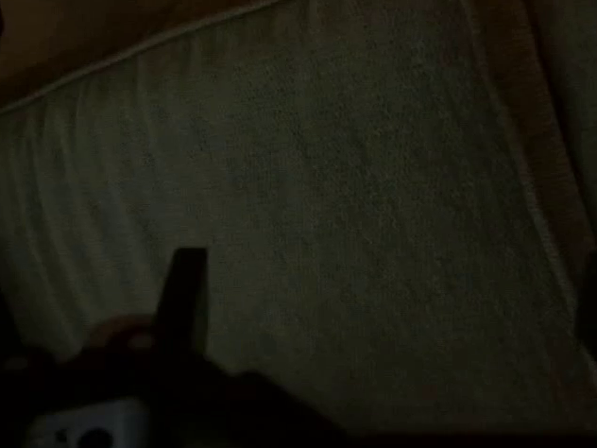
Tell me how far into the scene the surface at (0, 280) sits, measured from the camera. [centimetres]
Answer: 59.9 centimetres
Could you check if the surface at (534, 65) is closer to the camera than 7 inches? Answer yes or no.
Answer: no
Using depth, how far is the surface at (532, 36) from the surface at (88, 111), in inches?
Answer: 11.8 inches
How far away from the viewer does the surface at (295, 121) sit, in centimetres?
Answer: 38.6 centimetres
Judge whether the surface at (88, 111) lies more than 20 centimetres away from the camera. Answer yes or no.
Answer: yes
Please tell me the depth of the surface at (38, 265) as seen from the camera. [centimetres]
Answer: 56.6 centimetres
